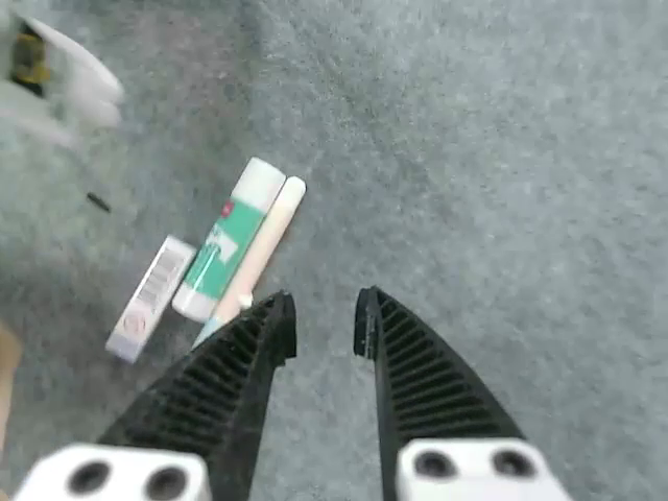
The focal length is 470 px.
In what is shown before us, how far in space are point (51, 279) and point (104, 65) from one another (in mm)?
107

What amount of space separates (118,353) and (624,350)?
0.259 meters

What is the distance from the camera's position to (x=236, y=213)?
0.224 m

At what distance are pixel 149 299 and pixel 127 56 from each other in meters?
0.119

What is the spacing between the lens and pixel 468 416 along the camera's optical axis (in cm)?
8.9

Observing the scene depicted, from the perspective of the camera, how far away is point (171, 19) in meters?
0.236

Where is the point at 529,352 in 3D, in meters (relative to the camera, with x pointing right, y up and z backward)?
(0.106, -0.056, -0.252)

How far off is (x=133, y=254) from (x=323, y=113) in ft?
0.387

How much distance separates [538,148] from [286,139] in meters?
0.134

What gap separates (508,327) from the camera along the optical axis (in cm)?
25.1

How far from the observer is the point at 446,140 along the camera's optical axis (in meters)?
0.249

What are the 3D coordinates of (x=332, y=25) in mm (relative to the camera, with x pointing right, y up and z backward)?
(2, 113, -244)

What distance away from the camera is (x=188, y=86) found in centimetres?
23.7

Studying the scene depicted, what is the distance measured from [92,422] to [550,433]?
233mm

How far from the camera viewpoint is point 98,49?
232 mm

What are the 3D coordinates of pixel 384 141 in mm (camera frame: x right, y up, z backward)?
(29, 54, -246)

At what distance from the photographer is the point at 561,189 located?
0.255 meters

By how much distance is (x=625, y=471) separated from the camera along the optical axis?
25.6cm
